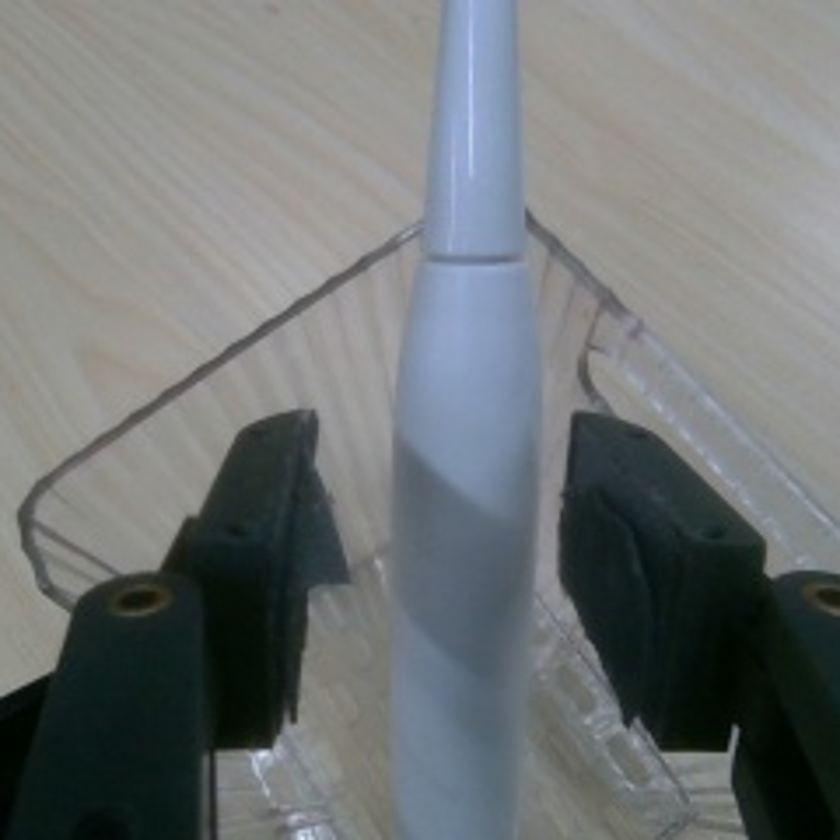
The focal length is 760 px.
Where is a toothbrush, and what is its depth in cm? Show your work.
Position in the image: (470, 348)
Opposite edges: (396, 417), (535, 423)
Apparent span = sqrt((535 - 396)^2 + (423 - 417)^2) = 139 px
True span: about 1.7 cm
Depth = focal length * true span / apparent span = 760 * 1.7 / 139 = 9.3 cm
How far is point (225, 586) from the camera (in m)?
0.07
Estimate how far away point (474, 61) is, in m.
0.09
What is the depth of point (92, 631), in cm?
6.4
